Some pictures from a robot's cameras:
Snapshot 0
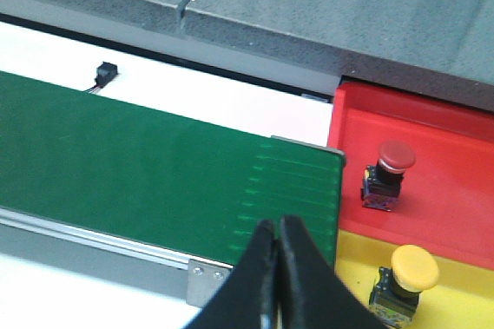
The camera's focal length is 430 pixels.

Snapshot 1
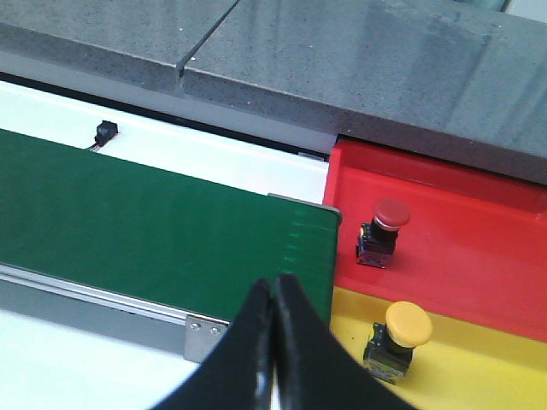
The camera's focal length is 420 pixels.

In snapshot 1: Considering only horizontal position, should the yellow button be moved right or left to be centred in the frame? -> left
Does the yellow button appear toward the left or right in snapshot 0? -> right
